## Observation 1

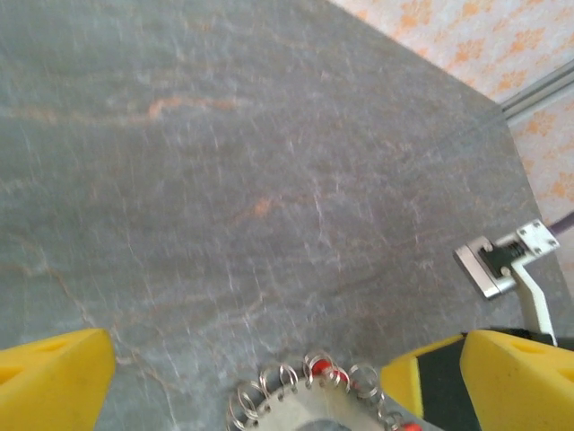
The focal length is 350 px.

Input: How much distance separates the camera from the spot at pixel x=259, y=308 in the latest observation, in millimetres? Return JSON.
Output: {"answer_mm": 260}
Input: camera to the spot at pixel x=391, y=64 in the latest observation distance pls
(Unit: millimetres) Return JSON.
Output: {"answer_mm": 515}
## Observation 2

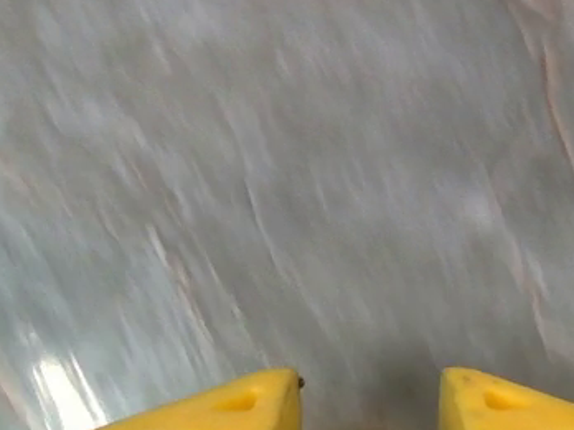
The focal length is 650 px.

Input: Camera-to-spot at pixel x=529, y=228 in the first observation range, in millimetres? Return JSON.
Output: {"answer_mm": 223}
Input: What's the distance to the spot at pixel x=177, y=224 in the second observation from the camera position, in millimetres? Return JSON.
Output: {"answer_mm": 128}
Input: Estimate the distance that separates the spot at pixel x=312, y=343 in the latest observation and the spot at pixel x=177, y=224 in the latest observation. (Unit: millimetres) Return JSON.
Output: {"answer_mm": 35}
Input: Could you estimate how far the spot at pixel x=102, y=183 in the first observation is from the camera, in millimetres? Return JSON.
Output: {"answer_mm": 232}
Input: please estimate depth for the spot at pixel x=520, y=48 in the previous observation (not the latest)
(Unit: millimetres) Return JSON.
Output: {"answer_mm": 615}
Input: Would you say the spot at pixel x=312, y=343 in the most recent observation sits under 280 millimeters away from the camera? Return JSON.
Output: {"answer": true}
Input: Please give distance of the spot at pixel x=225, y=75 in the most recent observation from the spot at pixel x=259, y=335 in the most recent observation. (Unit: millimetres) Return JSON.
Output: {"answer_mm": 54}
